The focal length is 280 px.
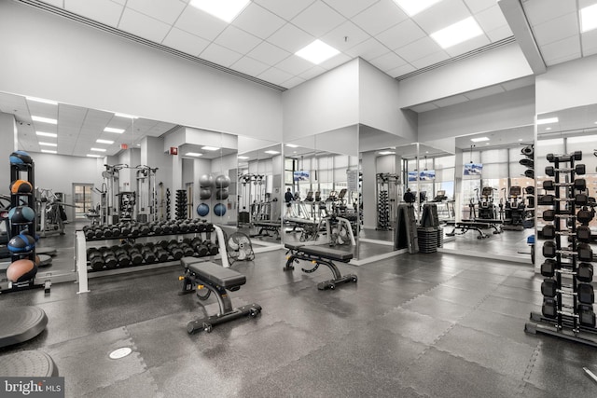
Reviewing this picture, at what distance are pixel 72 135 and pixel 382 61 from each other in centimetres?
536

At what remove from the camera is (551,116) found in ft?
14.0

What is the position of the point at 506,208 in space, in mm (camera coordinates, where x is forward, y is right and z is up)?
(9805, 7276, -327)

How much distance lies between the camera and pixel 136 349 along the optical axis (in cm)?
213

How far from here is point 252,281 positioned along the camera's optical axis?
386cm

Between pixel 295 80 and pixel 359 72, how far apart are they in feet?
4.99

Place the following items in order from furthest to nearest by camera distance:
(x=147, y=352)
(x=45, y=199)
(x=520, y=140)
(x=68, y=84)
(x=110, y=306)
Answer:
1. (x=520, y=140)
2. (x=45, y=199)
3. (x=68, y=84)
4. (x=110, y=306)
5. (x=147, y=352)

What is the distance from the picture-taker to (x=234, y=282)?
8.29 ft

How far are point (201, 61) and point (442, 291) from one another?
5376 millimetres

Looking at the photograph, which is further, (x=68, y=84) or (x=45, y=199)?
(x=45, y=199)

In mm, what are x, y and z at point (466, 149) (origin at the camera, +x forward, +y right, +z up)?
(7102, 4275, 1255)

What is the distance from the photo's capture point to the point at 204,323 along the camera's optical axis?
2.43 m

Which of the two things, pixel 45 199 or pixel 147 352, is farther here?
pixel 45 199

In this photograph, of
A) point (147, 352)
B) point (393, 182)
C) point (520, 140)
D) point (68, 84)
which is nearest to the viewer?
point (147, 352)

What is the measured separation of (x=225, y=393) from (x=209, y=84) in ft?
16.6

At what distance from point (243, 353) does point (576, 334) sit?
2639 mm

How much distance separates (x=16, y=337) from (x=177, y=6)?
3.96m

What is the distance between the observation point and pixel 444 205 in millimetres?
7410

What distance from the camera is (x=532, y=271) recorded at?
4.39 m

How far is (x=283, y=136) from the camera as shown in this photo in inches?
260

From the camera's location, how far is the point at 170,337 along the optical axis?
2.31 meters

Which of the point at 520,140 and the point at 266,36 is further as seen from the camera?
the point at 520,140

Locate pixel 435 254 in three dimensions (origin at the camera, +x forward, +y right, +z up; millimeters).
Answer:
(5719, 2794, -1144)
